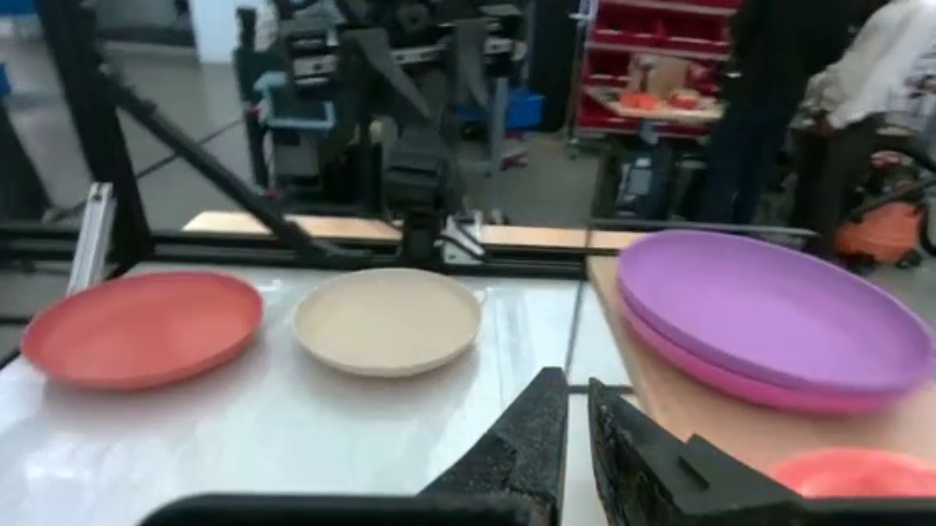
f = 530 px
**Tell me the along-axis distance from the gripper's tips to the red-orange plates @ (856, 473).
(a) 33.9 cm (b) 9.1 cm (c) 17.6 cm**
(b) 9.1 cm

**Does the hand have to go higher or lower in its camera image to point at the red-orange plates @ (856, 473)?
(a) down (b) up**
(a) down

**Where's the red-orange plates @ (856, 473) relative to the claw, left or right?
(a) left (b) right**
(b) right

